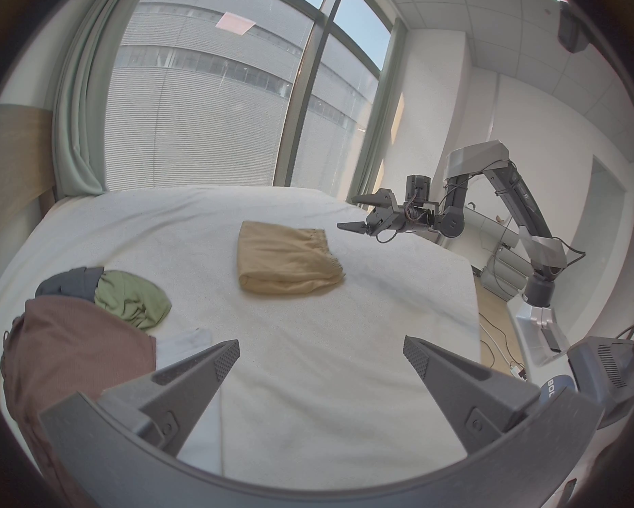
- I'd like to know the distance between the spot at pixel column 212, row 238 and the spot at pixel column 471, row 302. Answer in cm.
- 84.7 centimeters.
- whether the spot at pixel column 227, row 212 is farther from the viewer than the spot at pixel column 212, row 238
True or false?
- True.
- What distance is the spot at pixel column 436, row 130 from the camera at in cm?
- 140.9 centimeters.
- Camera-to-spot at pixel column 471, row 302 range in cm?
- 47.8 centimeters.
